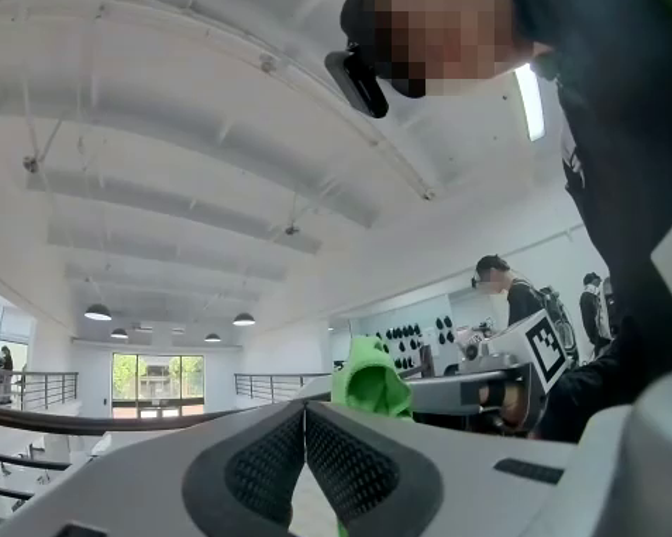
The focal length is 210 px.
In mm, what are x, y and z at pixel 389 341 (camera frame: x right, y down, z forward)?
(1295, 1695, 4837)

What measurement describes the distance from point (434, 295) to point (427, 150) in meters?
3.017

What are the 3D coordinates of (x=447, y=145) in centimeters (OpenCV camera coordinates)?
(136.7, -150.4, 239.2)

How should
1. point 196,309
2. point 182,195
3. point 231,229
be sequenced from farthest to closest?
point 196,309
point 231,229
point 182,195

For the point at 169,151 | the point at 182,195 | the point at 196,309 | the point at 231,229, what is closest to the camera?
the point at 169,151

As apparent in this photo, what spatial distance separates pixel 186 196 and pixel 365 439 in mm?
3462

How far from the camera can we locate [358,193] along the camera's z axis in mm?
3157

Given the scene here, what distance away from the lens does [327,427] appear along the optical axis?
0.079 metres

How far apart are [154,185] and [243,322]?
2875 millimetres

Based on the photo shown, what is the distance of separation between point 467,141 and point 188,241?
438.6cm

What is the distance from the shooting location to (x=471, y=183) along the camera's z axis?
114.06 inches

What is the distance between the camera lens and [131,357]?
12.121ft

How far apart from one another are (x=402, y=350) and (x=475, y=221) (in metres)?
3.119

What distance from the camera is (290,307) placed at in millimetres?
4597

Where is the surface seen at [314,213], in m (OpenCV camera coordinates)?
(-0.320, -0.870, 3.350)

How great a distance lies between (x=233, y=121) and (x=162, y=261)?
290.6 centimetres

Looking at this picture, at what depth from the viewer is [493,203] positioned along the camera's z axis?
2.666m

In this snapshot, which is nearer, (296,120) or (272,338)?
(296,120)

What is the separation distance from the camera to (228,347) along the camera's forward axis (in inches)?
206.87

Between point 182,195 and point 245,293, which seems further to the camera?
point 245,293

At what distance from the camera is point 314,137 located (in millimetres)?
2258

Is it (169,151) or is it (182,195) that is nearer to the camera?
(169,151)

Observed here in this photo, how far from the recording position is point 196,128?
1821 millimetres
